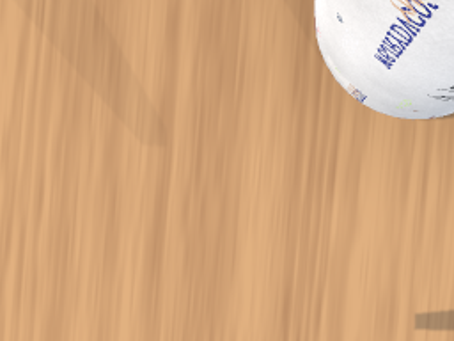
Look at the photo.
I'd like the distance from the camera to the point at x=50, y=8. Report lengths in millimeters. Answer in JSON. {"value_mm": 186}
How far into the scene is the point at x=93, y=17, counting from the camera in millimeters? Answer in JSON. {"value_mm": 183}
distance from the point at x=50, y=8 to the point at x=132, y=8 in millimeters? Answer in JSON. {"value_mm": 30}
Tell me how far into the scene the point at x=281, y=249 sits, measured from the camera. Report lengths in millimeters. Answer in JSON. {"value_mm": 170}
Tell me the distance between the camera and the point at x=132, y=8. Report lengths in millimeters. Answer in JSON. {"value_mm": 181}
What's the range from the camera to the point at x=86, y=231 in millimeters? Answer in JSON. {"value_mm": 182}
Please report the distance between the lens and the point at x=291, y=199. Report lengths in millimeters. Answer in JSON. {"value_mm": 170}
